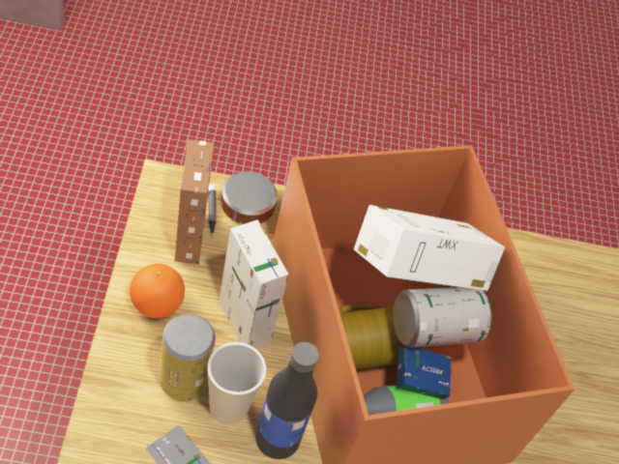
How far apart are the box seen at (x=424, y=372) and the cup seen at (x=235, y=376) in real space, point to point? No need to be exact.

Roughly 25 cm.

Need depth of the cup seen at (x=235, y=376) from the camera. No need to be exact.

Roughly 123 cm.

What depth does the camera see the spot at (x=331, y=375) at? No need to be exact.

Roughly 114 cm.

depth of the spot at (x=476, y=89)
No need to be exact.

Roughly 289 cm.

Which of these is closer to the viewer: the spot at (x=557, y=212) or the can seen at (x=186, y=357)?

The can seen at (x=186, y=357).

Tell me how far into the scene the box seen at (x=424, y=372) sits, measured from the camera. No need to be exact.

Roughly 120 cm.

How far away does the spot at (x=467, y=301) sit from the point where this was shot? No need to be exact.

Roughly 119 cm.

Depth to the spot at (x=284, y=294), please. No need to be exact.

Roughly 134 cm.

